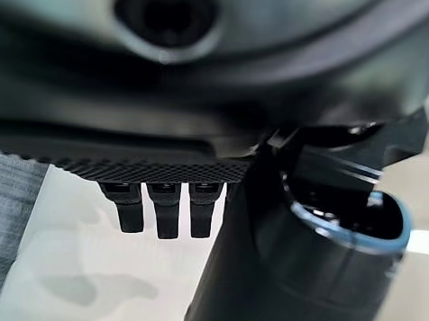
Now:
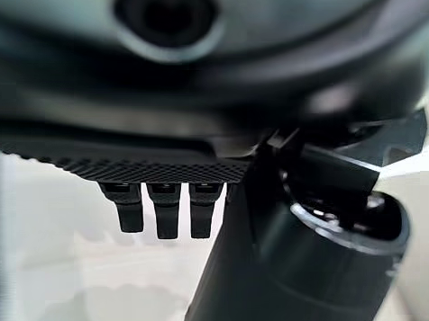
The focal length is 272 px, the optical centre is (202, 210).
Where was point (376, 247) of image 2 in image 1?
on the gripper
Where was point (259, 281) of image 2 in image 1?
on the gripper
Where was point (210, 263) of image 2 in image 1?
on the gripper
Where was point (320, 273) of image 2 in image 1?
on the gripper
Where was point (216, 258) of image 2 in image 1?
on the gripper
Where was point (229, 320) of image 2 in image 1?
on the gripper
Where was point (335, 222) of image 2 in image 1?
on the gripper
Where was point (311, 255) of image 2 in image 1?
on the gripper
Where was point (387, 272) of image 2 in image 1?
on the gripper
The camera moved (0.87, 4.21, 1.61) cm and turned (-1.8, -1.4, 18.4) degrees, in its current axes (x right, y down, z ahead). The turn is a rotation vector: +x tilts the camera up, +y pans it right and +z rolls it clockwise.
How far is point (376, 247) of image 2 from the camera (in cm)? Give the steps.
Match in image 1: it moves with the camera, so can't triangulate
Depth by eye: about 5.6 cm
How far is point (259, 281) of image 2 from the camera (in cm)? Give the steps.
Match in image 1: it moves with the camera, so can't triangulate
Depth by eye: about 6.5 cm
